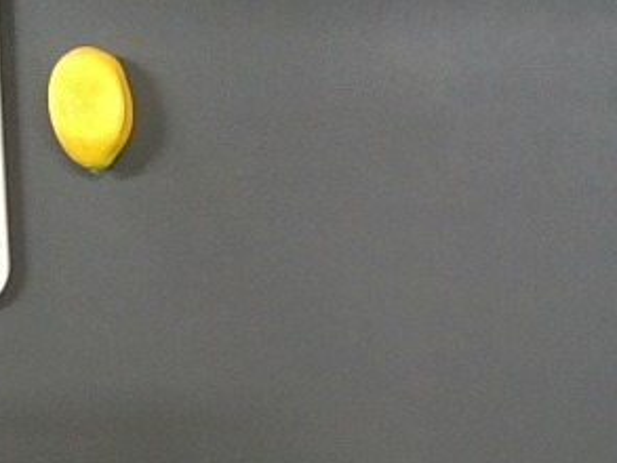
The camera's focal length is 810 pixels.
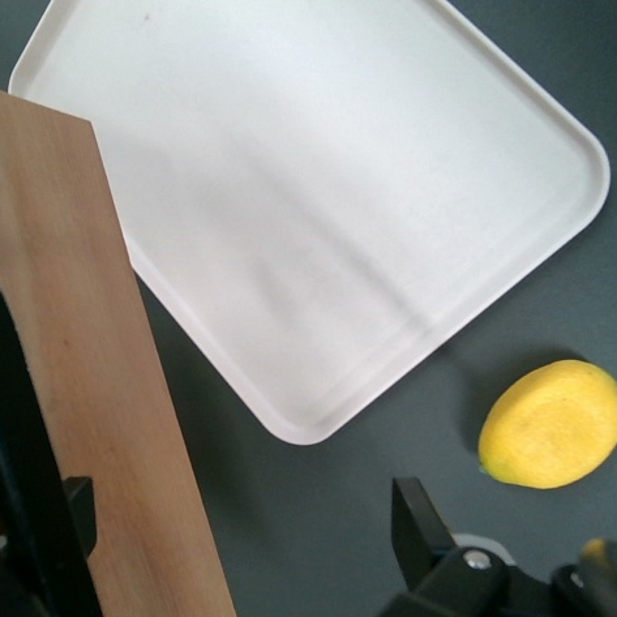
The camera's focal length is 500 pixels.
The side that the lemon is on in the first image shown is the left.
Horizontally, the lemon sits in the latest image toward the right.
